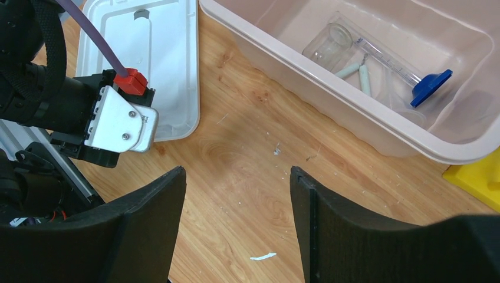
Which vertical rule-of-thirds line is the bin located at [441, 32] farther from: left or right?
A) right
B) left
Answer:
B)
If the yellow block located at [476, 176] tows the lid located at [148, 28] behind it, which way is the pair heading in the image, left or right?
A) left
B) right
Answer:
B)
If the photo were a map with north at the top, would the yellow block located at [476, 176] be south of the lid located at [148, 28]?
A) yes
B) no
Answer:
A)
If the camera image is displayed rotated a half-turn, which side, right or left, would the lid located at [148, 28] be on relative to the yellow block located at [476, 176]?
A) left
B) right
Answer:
B)
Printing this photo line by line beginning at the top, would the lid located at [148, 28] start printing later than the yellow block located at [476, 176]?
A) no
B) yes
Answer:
A)
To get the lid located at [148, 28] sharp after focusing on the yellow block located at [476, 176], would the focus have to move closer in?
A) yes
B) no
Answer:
B)
